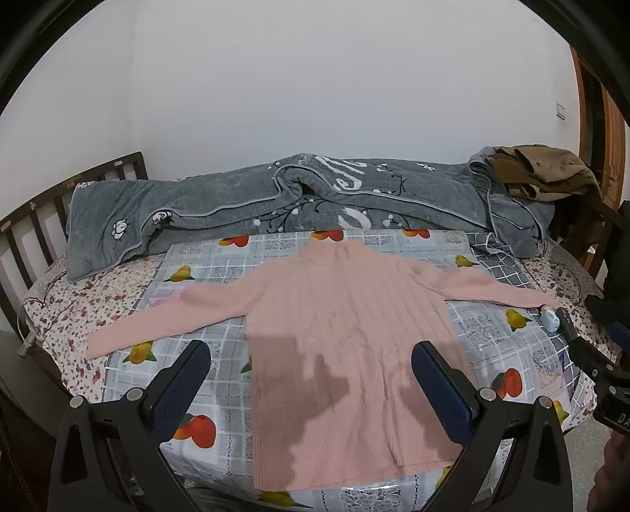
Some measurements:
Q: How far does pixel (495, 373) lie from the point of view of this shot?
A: Estimated at 28.0 cm.
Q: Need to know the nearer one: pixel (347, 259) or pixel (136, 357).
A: The closer one is pixel (136, 357).
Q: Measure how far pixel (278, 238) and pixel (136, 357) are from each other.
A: Around 44.1 cm.
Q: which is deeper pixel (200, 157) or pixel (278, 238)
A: Pixel (200, 157), by depth.
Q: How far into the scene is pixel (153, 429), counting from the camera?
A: Roughly 5.5 cm from the viewpoint.
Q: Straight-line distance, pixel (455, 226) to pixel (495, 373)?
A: 47.4 cm or so.
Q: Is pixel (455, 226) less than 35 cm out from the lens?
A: no
